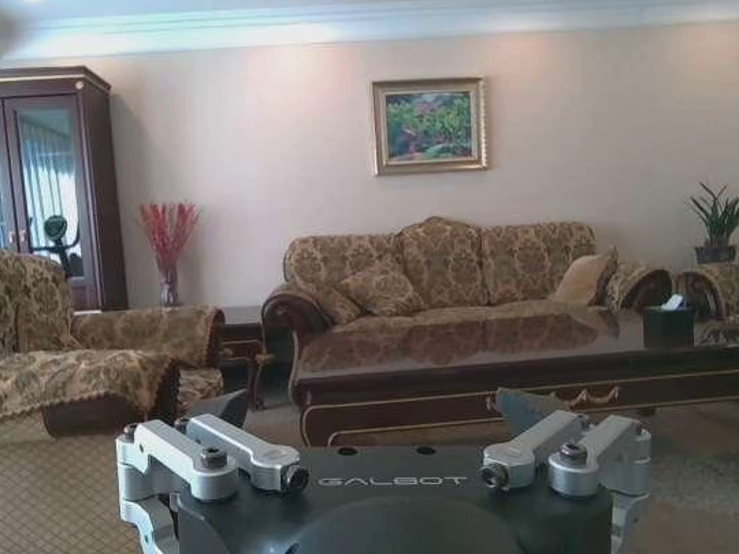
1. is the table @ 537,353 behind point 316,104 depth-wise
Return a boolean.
False
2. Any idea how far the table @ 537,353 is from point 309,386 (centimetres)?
They're about 78.1cm apart.
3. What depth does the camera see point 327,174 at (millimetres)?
I'd estimate 3775mm.
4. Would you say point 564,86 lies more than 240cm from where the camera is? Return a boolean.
True
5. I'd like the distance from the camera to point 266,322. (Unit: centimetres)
It's about 288.1cm away.
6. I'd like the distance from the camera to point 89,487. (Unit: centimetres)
Somewhere near 147.7cm.
